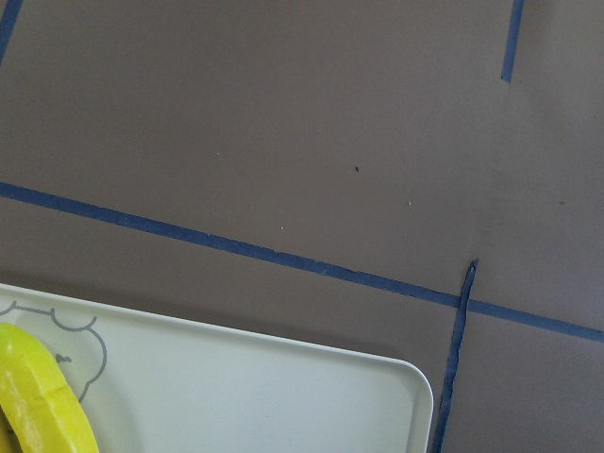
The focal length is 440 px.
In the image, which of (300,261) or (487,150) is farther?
(487,150)

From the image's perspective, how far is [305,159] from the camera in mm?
359

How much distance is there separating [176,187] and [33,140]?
0.354 ft

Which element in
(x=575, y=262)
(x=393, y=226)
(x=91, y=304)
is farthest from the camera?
(x=575, y=262)

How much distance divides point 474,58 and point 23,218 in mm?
394

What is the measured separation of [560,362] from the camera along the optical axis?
0.39 m

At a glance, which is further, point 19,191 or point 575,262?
point 575,262

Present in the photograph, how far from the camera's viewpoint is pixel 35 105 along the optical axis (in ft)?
1.06

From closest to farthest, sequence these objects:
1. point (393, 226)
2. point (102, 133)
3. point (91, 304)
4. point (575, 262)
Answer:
point (91, 304) < point (102, 133) < point (393, 226) < point (575, 262)

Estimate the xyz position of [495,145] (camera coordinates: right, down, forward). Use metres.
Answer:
(0.173, -0.075, 0.393)

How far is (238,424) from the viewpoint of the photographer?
330mm

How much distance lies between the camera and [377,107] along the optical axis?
0.38 meters

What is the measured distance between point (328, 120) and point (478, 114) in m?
0.14

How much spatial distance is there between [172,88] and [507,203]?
301 mm

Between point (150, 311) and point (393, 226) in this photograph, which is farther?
point (393, 226)

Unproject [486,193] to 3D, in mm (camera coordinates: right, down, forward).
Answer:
(162, -31, 387)

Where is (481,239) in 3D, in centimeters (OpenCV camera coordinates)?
(15.6, 0.9, 38.3)

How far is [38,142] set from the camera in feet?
1.06

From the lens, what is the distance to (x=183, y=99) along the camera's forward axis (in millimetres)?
345

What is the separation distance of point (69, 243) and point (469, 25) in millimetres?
386

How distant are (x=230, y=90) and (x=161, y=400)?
9.59 inches

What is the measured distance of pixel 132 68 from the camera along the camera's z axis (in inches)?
13.38

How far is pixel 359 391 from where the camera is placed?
34.9 centimetres
